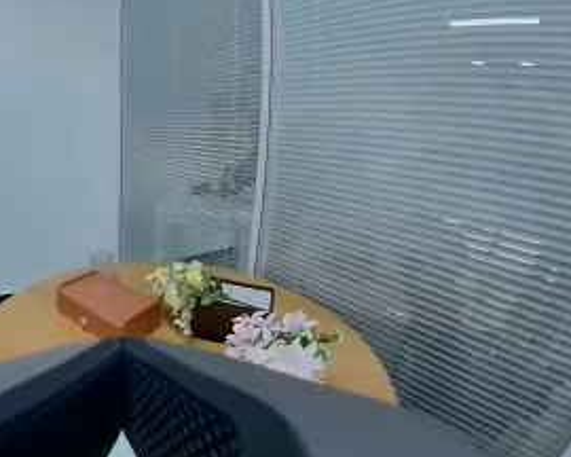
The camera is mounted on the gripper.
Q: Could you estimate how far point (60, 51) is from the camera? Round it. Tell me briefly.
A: The camera is separated from point (60, 51) by 5 ft.
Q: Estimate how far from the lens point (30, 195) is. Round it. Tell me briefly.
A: The distance from the camera to point (30, 195) is 5 ft.
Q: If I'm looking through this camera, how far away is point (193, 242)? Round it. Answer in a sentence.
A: The distance from the camera to point (193, 242) comes out to 5 ft.
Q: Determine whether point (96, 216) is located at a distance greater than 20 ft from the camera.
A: no
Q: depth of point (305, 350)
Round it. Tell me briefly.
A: The photo places point (305, 350) at a depth of 2 ft.
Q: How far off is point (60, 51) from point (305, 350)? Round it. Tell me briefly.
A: The distance of point (305, 350) from point (60, 51) is about 7 ft.
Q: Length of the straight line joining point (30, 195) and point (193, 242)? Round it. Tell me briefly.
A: From point (30, 195) to point (193, 242) it is 4 ft.
